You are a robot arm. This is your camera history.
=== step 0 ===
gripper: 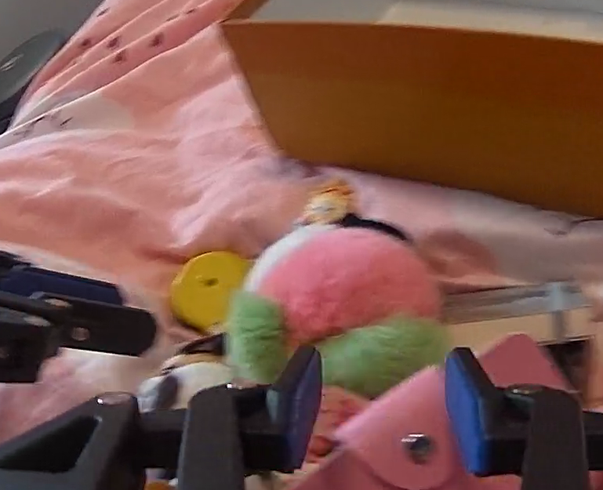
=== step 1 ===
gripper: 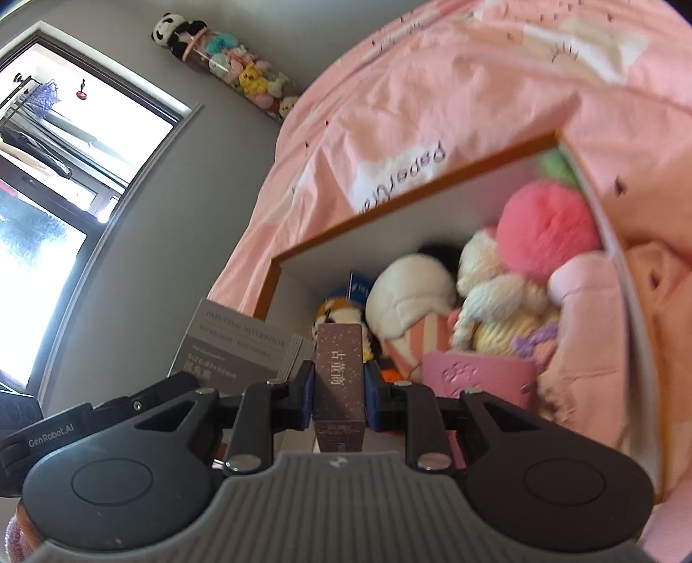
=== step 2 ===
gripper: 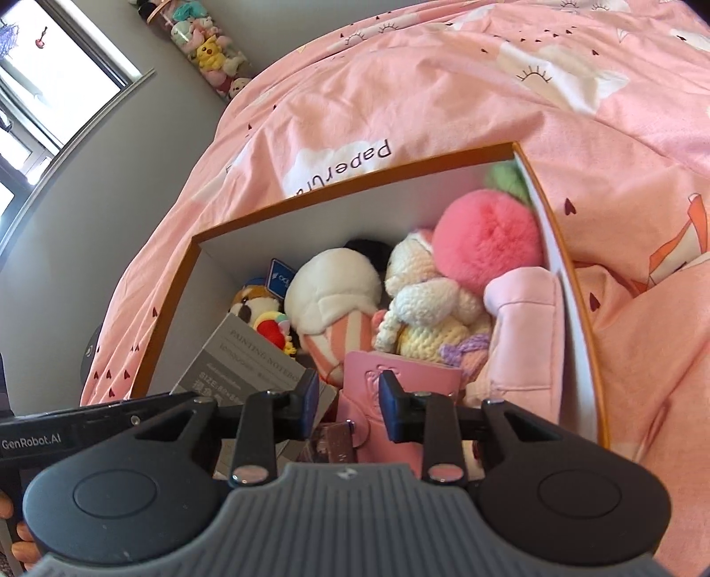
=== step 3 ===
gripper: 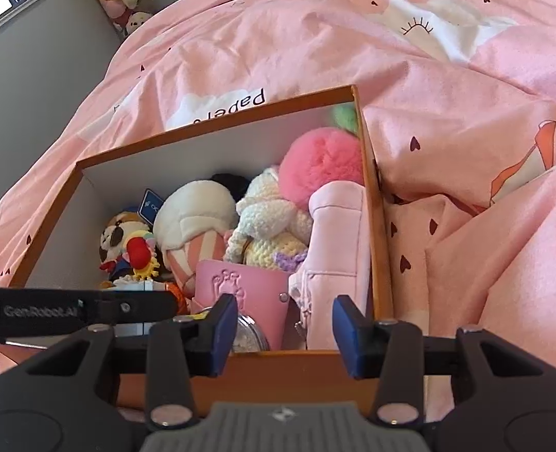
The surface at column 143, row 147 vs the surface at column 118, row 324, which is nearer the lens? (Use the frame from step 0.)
The surface at column 118, row 324

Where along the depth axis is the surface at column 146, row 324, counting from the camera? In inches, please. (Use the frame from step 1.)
46.9 inches

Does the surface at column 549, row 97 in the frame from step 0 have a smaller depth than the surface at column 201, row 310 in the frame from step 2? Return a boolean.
True

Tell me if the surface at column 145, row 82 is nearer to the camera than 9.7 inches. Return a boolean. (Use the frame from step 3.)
False

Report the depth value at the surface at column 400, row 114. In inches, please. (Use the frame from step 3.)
13.8 inches

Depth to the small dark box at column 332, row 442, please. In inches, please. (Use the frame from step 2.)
7.6 inches

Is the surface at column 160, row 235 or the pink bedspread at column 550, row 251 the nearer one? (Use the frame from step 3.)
The pink bedspread at column 550, row 251

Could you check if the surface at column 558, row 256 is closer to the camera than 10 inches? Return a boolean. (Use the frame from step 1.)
True

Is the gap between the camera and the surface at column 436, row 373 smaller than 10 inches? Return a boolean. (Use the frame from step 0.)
True

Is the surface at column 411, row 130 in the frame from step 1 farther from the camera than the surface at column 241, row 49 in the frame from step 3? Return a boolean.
False

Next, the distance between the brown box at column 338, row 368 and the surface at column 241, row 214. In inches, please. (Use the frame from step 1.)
65.0 inches

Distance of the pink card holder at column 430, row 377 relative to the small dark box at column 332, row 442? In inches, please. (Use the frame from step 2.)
2.9 inches

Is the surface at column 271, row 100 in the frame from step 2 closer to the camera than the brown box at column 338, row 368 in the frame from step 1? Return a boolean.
False

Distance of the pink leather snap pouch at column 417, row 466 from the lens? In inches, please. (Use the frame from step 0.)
7.1 inches

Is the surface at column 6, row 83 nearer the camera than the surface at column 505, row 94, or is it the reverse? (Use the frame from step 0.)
The surface at column 505, row 94

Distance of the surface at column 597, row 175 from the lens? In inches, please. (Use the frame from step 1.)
7.5 inches

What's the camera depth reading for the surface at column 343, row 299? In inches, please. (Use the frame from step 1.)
13.0 inches

